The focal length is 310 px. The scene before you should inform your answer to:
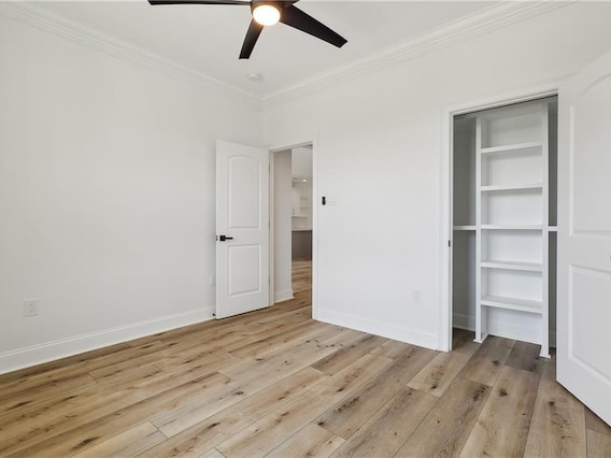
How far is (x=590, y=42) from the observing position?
2.12 metres

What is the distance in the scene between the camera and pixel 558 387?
6.92 ft

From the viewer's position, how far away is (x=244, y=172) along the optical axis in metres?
3.84

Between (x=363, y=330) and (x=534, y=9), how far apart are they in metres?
2.97

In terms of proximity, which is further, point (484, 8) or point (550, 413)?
point (484, 8)

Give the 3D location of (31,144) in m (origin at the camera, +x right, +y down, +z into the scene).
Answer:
(-2.14, -0.66, 2.44)

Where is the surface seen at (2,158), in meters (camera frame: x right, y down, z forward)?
(-2.25, -0.52, 2.31)

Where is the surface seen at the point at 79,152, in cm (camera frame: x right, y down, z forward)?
(-194, -66, 267)

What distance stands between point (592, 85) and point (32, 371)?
4.21m

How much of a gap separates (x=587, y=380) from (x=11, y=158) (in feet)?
13.7

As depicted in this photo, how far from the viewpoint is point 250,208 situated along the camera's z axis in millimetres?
3907

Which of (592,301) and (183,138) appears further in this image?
(183,138)

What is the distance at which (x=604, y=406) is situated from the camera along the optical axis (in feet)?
5.69

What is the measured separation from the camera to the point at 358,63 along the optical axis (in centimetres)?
318

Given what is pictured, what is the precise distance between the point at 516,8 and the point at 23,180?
12.8 feet

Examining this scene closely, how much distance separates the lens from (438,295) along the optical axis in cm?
276

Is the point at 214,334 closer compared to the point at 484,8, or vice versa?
the point at 484,8

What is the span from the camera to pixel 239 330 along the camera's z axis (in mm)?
3231

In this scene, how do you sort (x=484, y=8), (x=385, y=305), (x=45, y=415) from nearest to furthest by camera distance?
(x=45, y=415), (x=484, y=8), (x=385, y=305)

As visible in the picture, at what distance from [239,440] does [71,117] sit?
2793 mm

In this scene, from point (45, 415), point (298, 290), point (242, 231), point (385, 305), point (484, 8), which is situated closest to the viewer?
point (45, 415)

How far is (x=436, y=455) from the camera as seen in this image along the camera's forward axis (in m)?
1.49

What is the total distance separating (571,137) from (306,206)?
26.7ft
